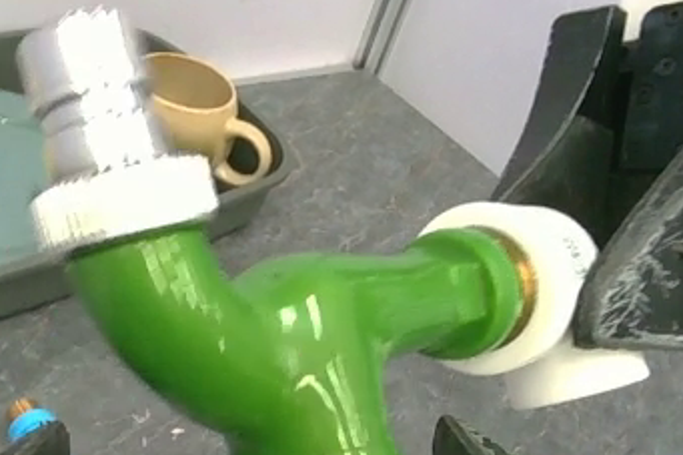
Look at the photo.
Should a centred tool travel towards or away from the right side of the frame to grab the white elbow fitting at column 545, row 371? Format: JSON
=> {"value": "towards"}
If the camera pans left, does the white elbow fitting leave the frame earlier or later than whatever is at the centre right now? Format: JSON
=> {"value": "earlier"}
